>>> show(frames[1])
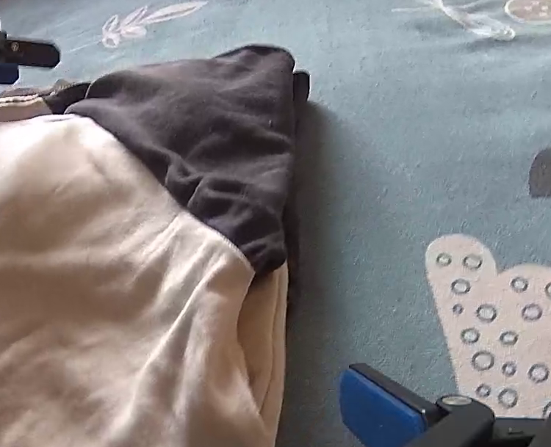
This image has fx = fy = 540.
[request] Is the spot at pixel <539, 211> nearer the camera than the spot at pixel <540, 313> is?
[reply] No.
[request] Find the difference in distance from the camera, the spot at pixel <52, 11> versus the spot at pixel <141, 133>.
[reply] That's about 32.6 cm.
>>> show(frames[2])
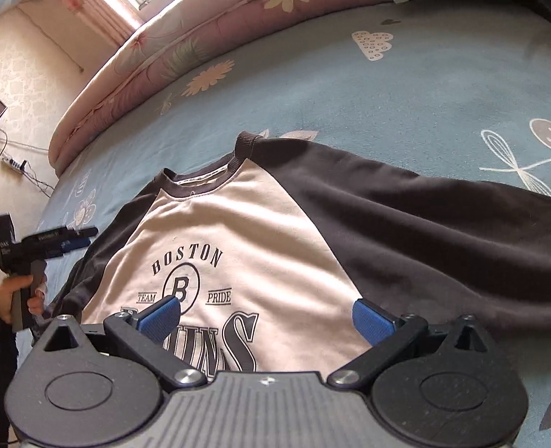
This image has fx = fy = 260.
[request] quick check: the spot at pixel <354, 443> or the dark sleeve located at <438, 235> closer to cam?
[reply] It's the spot at pixel <354, 443>.
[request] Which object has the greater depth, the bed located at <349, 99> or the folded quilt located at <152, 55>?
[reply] The folded quilt lies farther out.
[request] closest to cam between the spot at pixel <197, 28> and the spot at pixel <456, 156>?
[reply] That's the spot at pixel <456, 156>.
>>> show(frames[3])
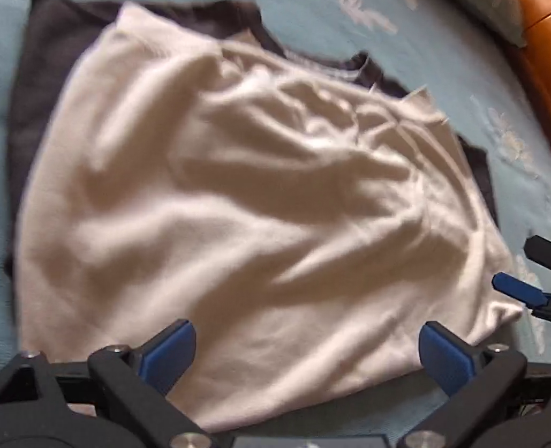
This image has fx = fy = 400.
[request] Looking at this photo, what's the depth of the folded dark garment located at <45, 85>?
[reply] The depth is 18.4 cm.
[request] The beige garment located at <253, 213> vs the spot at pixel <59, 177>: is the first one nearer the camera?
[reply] No.
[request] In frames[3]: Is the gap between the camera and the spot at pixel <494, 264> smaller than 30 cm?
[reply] No.
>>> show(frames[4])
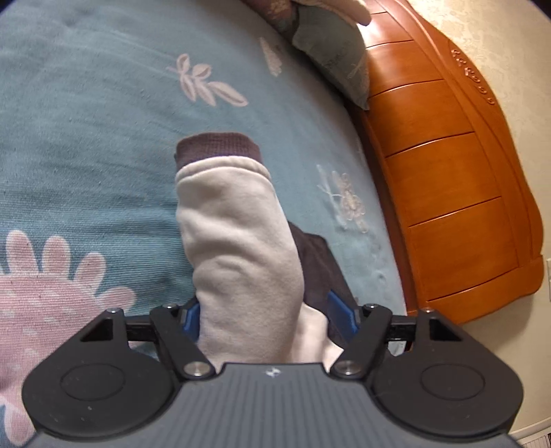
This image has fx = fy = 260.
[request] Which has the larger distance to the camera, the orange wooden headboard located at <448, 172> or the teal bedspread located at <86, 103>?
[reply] Looks like the orange wooden headboard.
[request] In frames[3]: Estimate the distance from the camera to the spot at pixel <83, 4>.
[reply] It's roughly 21.4 cm from the lens.
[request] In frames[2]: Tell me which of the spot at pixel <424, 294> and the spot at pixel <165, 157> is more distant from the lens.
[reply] The spot at pixel <165, 157>, I'd say.
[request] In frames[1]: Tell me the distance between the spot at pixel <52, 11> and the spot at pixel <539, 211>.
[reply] 61.3 cm
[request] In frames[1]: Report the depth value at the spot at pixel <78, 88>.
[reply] It's 36.7 cm away.
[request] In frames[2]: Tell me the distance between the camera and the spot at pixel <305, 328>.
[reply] 19.0 cm.
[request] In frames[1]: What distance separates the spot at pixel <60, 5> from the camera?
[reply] 63.6 cm.
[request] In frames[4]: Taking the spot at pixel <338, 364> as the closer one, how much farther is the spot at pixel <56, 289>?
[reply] Roughly 4.3 cm farther from the camera.
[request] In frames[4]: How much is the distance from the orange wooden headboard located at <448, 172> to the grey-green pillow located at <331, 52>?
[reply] Just about 56.2 cm.
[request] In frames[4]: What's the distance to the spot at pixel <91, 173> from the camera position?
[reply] Around 14.3 cm.
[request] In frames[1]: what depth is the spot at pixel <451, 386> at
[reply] About 21.3 cm.
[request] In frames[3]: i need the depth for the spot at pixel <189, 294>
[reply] I'd estimate 19.2 cm.
